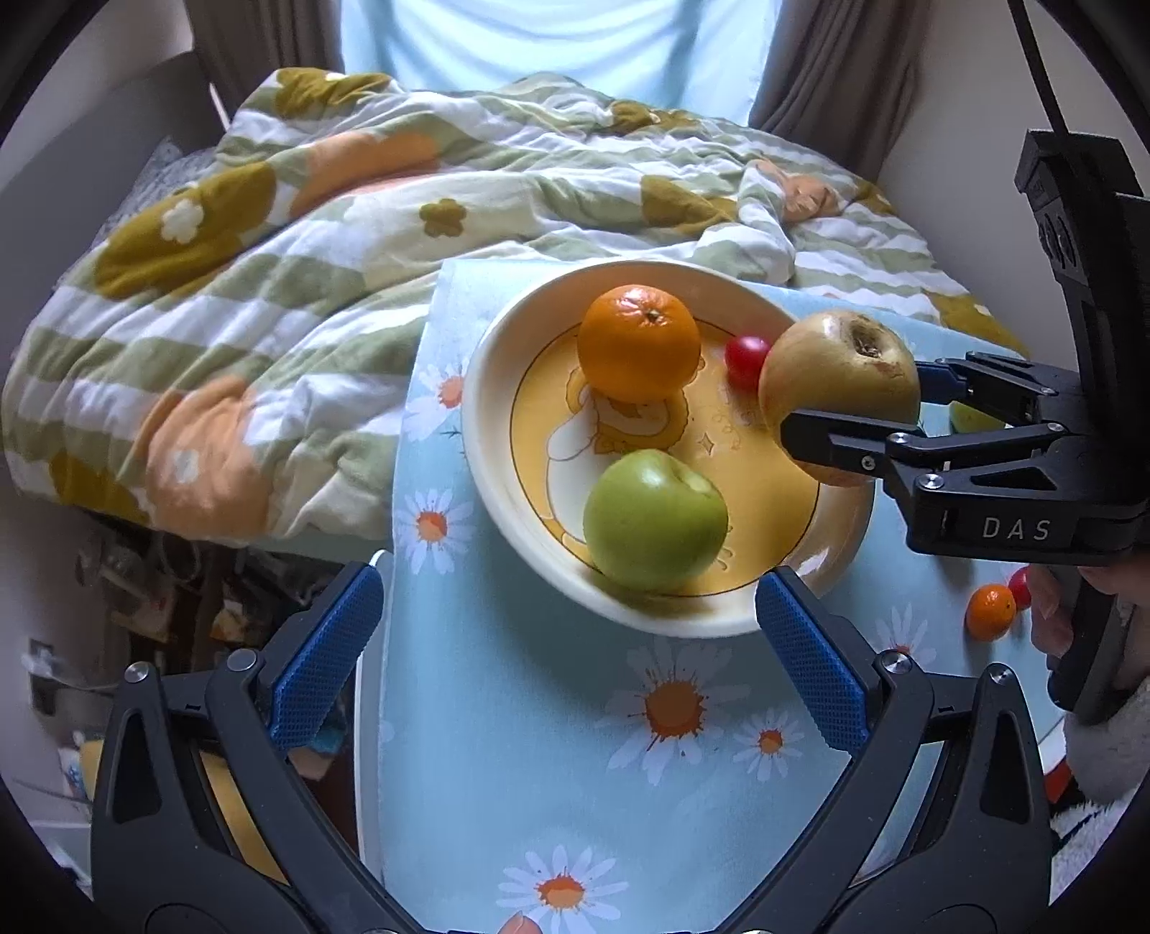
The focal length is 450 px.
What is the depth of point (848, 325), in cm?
14.5
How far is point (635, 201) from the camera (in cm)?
60.0
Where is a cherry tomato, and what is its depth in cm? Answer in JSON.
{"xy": [744, 355], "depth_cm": 22.0}
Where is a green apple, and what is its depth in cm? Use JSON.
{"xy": [652, 516], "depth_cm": 14.6}
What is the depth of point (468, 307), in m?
0.257
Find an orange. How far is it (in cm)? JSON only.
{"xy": [637, 342], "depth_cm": 18.6}
